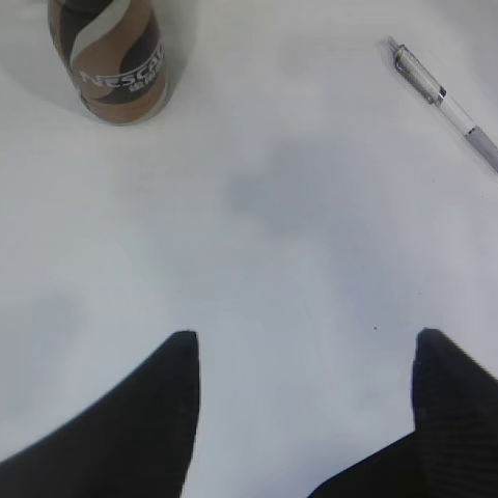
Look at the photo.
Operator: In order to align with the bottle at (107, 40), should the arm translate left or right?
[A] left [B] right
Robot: A
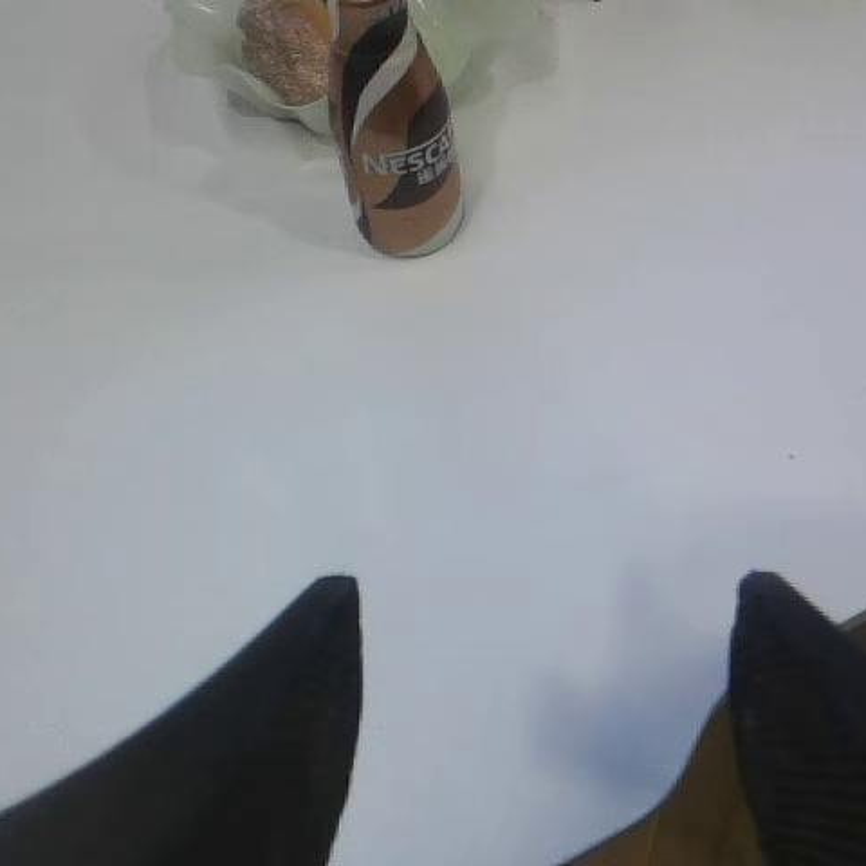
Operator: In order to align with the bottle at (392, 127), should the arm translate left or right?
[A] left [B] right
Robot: A
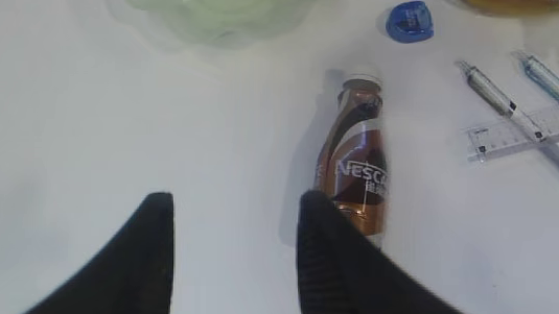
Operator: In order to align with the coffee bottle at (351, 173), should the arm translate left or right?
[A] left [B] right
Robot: B
